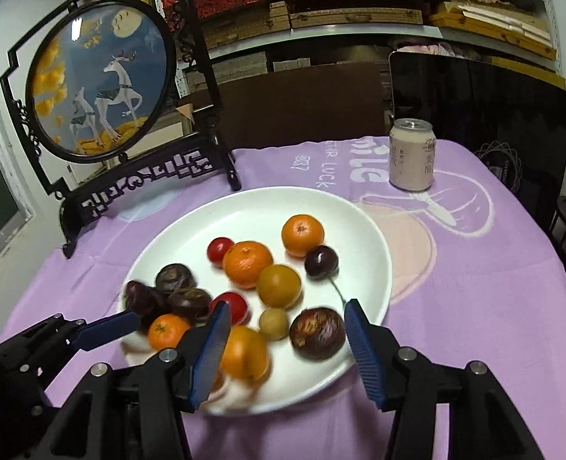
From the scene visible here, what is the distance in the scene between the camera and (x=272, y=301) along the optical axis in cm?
18.9

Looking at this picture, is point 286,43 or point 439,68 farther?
point 286,43

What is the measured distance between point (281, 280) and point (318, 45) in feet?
3.487

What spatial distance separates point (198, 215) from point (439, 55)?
3.113 feet

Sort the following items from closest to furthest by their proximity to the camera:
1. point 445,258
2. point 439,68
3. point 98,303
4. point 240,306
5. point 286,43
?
point 240,306 → point 445,258 → point 98,303 → point 439,68 → point 286,43

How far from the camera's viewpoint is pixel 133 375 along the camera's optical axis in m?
0.069

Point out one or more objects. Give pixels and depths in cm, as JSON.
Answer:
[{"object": "dark cherry", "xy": [321, 262], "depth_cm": 21.0}, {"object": "black carved stand", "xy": [98, 83], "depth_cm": 28.9}, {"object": "white plate", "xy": [359, 236], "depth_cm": 23.2}, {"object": "dark brown fruit", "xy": [317, 332], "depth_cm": 15.7}, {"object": "blurred mandarin", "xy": [245, 355], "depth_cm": 14.6}, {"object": "pale drink can", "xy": [412, 153], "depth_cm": 28.2}]

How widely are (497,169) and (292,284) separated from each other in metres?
1.124

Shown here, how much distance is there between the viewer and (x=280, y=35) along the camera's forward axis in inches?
31.60

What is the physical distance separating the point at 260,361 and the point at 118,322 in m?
0.106

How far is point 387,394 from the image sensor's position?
0.186 feet

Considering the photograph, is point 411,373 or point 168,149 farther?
point 168,149

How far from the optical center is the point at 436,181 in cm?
31.7

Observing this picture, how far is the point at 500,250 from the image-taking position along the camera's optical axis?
0.635 feet

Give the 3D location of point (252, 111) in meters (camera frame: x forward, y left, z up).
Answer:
(1.011, 0.134, 0.510)

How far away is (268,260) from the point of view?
22.0 centimetres

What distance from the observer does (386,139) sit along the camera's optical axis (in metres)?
0.454

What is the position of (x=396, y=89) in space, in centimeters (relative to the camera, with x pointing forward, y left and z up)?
(76.2, -40.9, 51.8)
